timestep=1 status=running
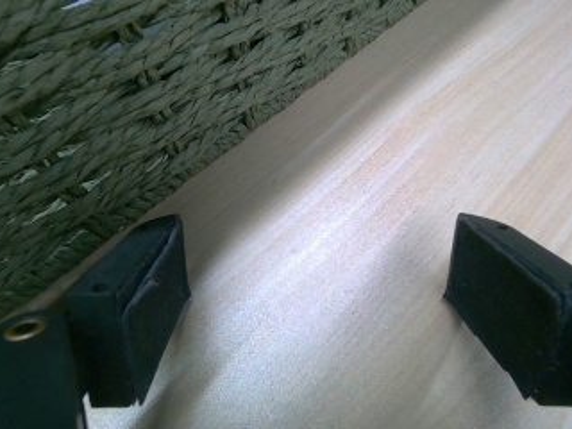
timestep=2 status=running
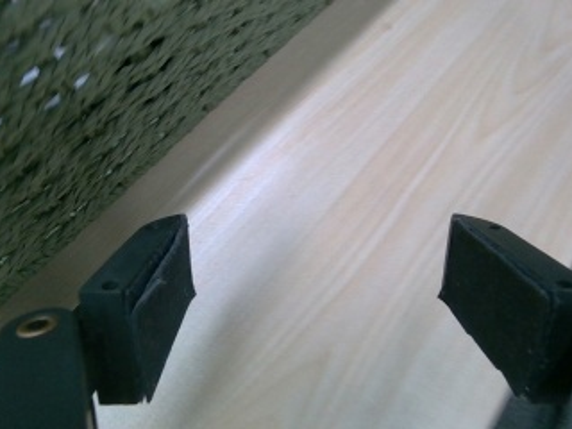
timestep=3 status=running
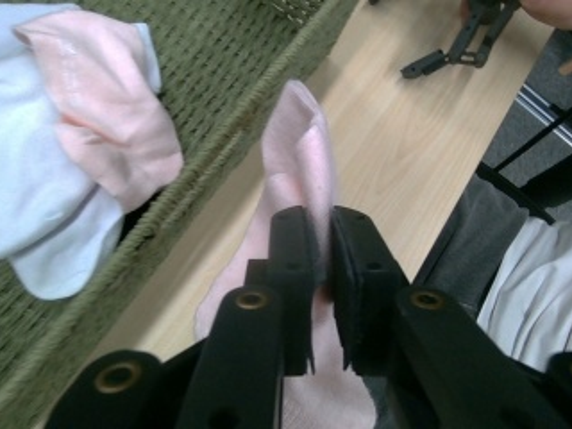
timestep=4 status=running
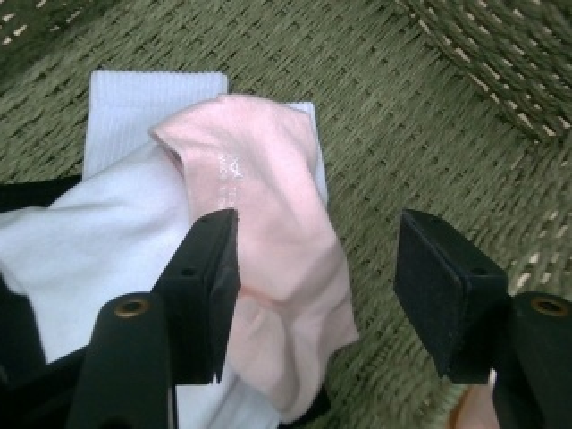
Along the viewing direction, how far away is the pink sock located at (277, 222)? 17.0 cm
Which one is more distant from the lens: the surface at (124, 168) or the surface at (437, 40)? the surface at (437, 40)
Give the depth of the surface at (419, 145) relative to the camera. 23.7 cm
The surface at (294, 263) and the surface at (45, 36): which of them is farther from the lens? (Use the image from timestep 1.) the surface at (294, 263)
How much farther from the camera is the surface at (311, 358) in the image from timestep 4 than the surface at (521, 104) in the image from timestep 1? 3.6 cm
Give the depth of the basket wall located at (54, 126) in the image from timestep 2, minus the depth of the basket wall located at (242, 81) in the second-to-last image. -21.7 cm
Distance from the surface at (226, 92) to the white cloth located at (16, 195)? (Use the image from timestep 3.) 17.1 cm
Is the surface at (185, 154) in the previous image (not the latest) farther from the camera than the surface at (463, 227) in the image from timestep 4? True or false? true
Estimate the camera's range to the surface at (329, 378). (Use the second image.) 15.6 cm
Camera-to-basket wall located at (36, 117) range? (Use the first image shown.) 7.4 cm
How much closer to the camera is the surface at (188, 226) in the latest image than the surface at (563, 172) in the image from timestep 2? 3.6 cm
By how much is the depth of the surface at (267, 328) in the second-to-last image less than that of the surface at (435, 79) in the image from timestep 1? 8.4 cm
